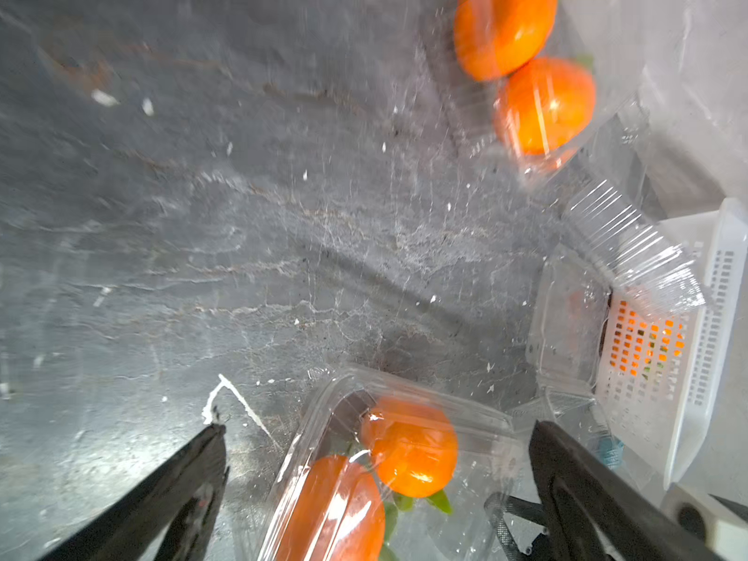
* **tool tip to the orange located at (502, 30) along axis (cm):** 15.3
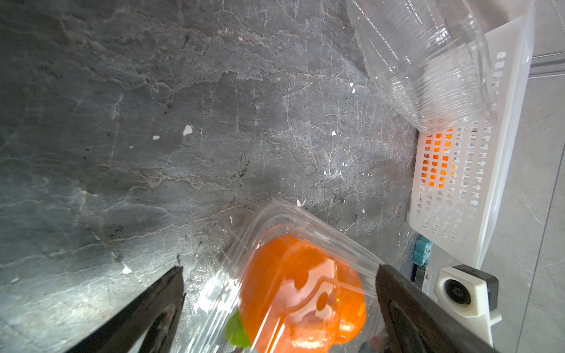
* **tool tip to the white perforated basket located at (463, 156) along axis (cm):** 19.5
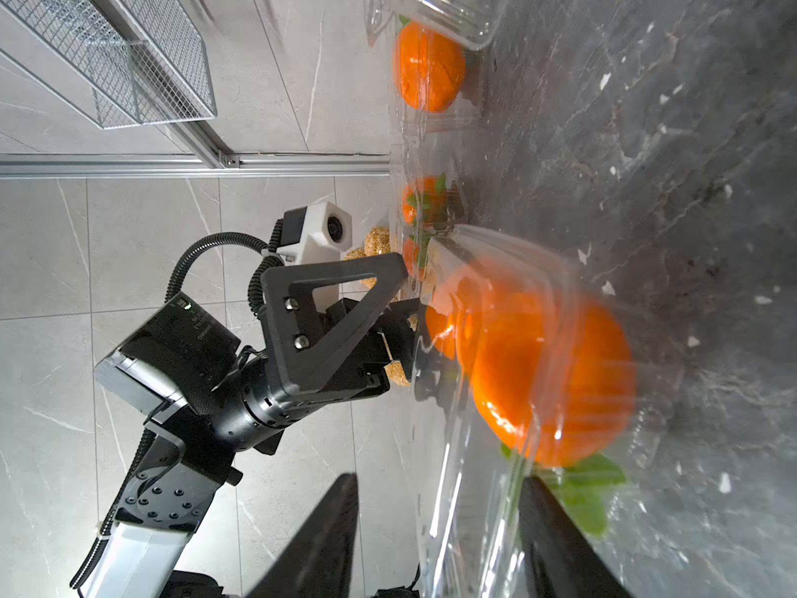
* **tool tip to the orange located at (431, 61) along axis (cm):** 24.8
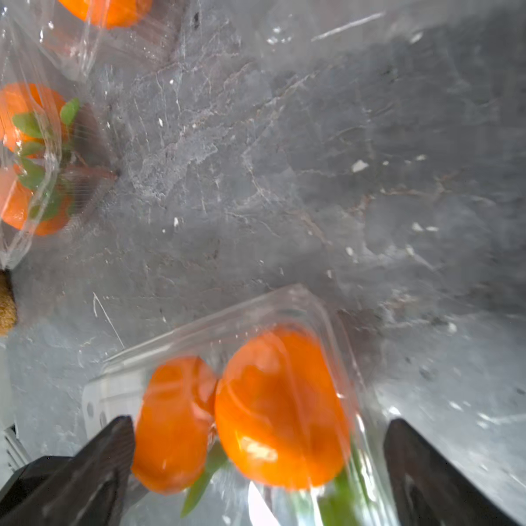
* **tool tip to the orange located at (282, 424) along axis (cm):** 1.7
